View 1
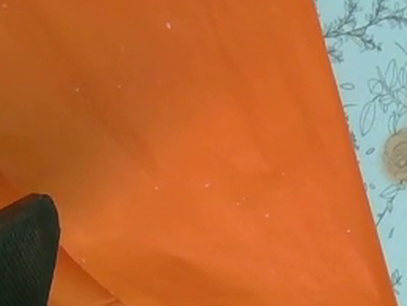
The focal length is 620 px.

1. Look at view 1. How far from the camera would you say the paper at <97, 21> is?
The paper at <97, 21> is at a depth of 24.9cm.
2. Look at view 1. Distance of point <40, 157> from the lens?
The distance between the lens and point <40, 157> is 22.8cm.
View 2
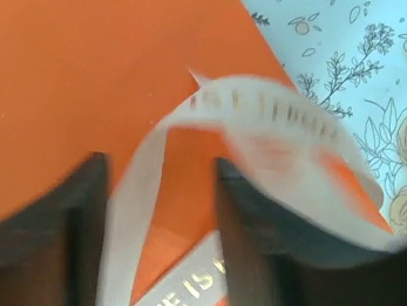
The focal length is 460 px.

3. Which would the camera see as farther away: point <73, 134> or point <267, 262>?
Out of point <73, 134> and point <267, 262>, the one further from the camera is point <73, 134>.
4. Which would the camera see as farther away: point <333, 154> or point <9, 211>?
Of the two, point <333, 154> and point <9, 211>, the farther is point <333, 154>.
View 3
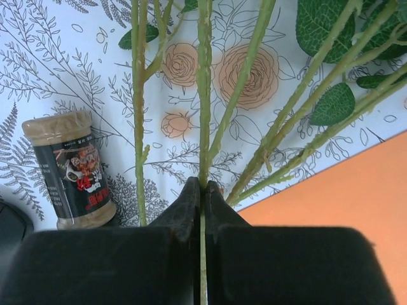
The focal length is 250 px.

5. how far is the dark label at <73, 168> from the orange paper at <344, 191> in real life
The 3D distance between the orange paper at <344, 191> and the dark label at <73, 168> comes to 17.9cm.
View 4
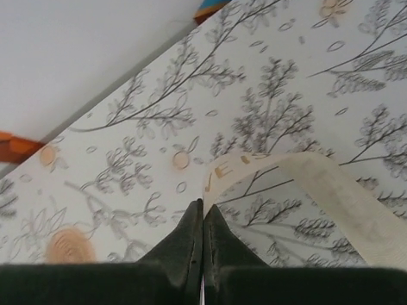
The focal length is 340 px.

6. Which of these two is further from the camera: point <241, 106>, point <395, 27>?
Comparing how far point <241, 106> and point <395, 27> are from the camera, the farther is point <241, 106>.
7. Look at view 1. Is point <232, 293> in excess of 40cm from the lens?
No.
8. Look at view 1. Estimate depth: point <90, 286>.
In camera coordinates, point <90, 286> has a depth of 25.2cm.
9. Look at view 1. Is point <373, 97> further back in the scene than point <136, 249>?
Yes.
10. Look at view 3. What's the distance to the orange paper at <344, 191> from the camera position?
Measured from the camera, the orange paper at <344, 191> is 16.7cm away.
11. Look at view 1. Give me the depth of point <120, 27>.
The z-distance from the camera to point <120, 27> is 25.5cm.
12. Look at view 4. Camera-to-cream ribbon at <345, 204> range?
The depth of the cream ribbon at <345, 204> is 13.8cm.
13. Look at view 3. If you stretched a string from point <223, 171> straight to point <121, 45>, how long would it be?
The vector from point <223, 171> to point <121, 45> has a length of 10.7cm.
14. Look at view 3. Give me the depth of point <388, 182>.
The camera sees point <388, 182> at a depth of 16.0cm.
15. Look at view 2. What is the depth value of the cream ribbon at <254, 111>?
From where the picture was taken, the cream ribbon at <254, 111> is about 19.7cm away.
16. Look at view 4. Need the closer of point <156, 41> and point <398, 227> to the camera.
Of point <398, 227> and point <156, 41>, the one nearer the lens is point <398, 227>.
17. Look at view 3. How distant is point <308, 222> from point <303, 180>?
The Euclidean distance from point <303, 180> to point <308, 222> measures 3.4cm.
